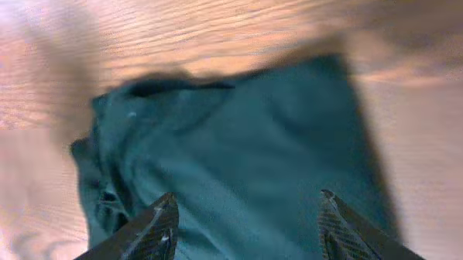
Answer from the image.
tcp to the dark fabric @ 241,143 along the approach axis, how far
145 millimeters
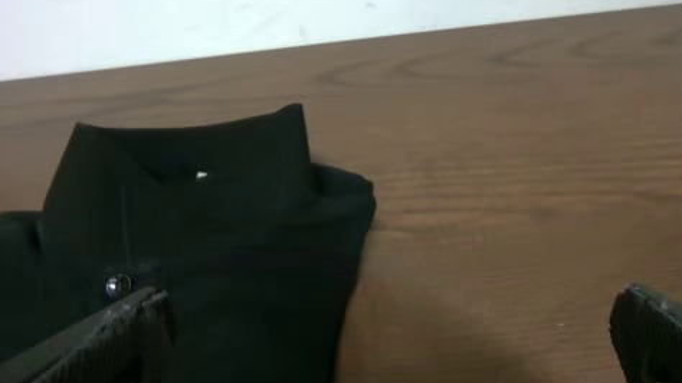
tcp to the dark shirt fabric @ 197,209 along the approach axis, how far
154 millimeters
